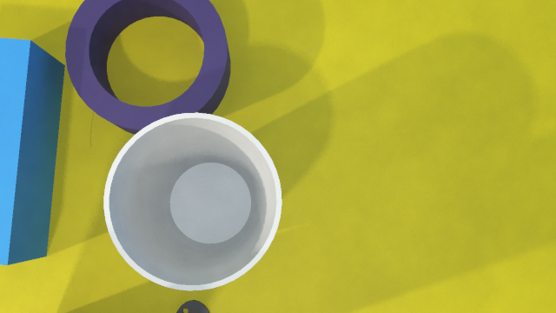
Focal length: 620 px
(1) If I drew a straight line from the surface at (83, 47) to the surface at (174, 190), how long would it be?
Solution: about 11.7 centimeters
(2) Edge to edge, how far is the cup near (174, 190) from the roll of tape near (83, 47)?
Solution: about 1.6 centimeters
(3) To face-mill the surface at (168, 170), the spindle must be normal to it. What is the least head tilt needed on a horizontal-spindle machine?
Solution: about 9 degrees
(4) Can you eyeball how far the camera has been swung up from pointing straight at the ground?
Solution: about 5 degrees
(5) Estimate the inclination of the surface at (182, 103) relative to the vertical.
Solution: about 90 degrees
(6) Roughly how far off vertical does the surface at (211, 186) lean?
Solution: about 90 degrees
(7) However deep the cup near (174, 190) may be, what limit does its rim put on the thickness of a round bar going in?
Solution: about 8.9 centimeters
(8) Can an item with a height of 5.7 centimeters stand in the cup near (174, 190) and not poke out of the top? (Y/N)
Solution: Y
